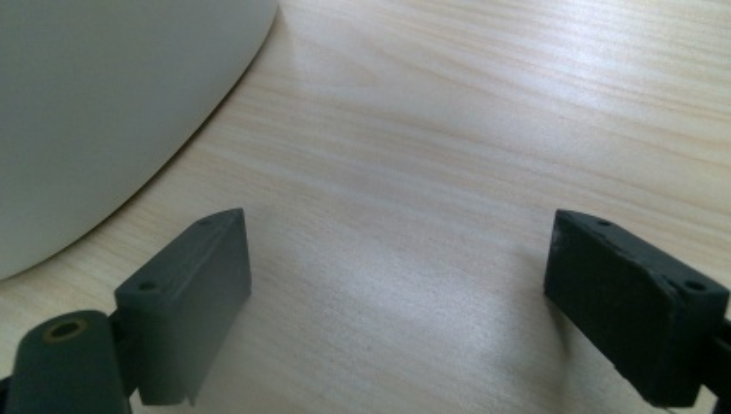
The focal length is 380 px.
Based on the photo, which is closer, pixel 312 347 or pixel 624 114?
pixel 312 347

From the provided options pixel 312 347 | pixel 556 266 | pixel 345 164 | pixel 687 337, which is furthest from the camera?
pixel 345 164

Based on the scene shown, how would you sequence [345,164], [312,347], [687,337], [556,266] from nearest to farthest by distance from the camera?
[687,337]
[556,266]
[312,347]
[345,164]

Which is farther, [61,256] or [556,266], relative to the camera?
[61,256]

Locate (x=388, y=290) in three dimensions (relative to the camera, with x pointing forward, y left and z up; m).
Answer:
(0.123, -0.008, -0.028)

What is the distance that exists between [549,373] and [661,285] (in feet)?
0.191

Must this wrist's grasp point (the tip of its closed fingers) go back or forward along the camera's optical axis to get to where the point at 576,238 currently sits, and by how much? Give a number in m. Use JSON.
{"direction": "back", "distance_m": 0.029}

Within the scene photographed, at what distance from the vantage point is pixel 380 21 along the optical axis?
0.181 meters

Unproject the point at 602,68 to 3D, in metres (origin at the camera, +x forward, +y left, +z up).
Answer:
(0.161, -0.103, 0.060)

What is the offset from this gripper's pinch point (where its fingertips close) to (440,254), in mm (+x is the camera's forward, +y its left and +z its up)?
(15, -17, -10)

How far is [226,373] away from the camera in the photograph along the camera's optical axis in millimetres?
114

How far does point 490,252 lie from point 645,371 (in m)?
0.063

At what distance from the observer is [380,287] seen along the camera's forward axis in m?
0.124

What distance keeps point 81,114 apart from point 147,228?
4.4 cm

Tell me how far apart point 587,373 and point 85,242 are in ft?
0.562

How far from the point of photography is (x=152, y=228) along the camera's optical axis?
13.8 centimetres

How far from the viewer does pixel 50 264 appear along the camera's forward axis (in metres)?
0.135

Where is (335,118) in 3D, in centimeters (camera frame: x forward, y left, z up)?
(15.6, 1.2, 3.7)

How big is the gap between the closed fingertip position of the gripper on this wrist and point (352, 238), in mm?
24

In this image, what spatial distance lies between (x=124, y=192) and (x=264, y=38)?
0.093 meters

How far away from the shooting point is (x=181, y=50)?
137mm

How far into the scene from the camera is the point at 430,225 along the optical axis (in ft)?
0.434

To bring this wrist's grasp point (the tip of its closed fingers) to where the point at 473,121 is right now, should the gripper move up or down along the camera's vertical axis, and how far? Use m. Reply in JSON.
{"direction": "up", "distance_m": 0.041}

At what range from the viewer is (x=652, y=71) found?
159mm

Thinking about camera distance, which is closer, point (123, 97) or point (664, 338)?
point (664, 338)

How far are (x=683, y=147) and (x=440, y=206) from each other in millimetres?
97

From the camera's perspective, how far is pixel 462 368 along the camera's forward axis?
0.365 ft
